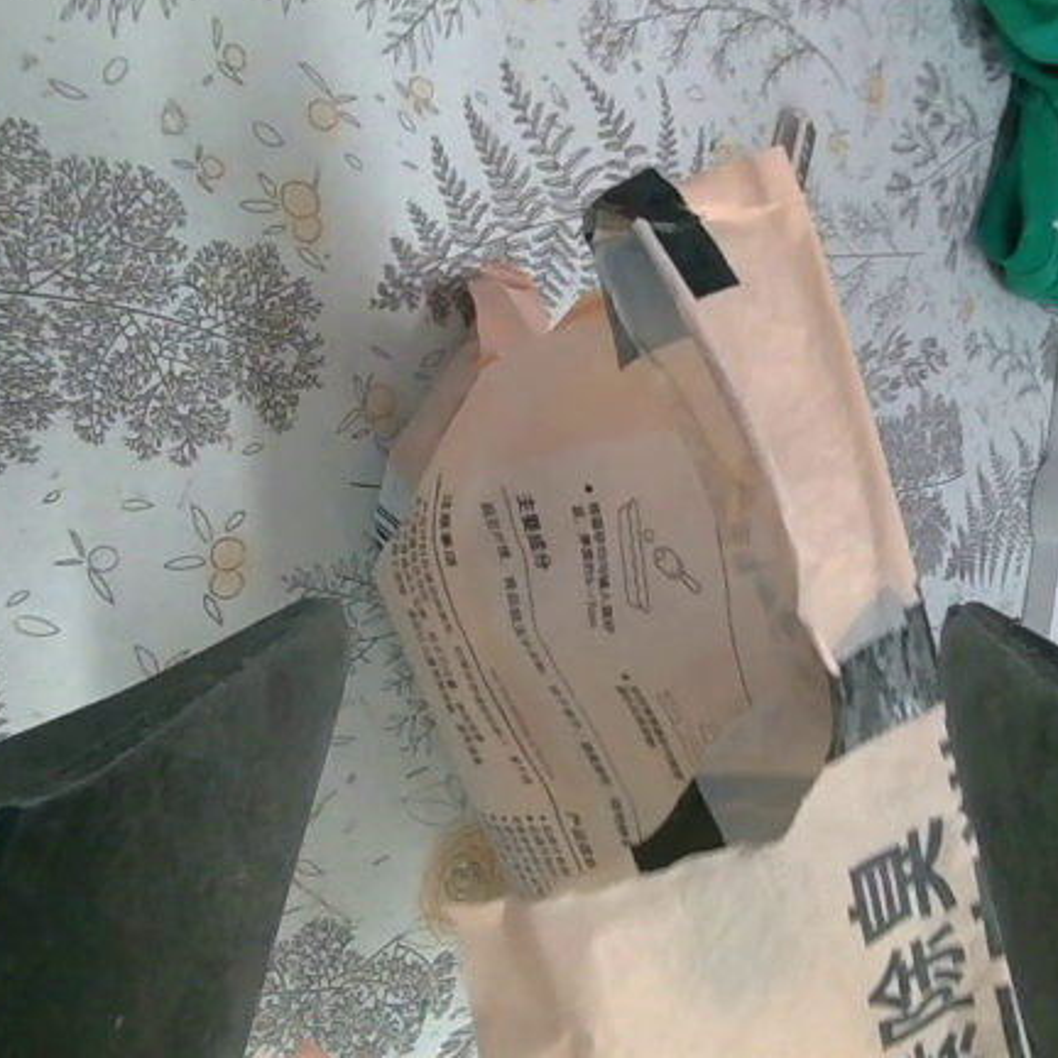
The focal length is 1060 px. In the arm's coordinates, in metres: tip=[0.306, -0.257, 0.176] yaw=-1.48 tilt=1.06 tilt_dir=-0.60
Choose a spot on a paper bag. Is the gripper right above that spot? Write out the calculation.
Paper bag: at (642, 562)
Spot straight below the gripper: (135, 493)
Error right in the image ≈ 0.035 m
Error up in the image ≈ -0.003 m
Image right, in the arm's axes = (cos(yaw), sin(yaw)) = (cos(-1.48), sin(-1.48)) = (0.091, -0.996)
Image up, in the arm's axes = (-sin(yaw), cos(yaw)) = (0.996, 0.091)
Move = error right × image right + error up × image up = 0.035 × (0.091, -0.996) + (-0.003) × (0.996, 0.091) = (0.000, -0.035) m
New position = tip + move = (0.306, -0.257) + (0.000, -0.035) = (0.306, -0.292) m
Distance to move = √(0.000² + (-0.035)²) = 0.035 m
Lined up (within 0.02 m)? 0.035 ≥ 0.02, so no
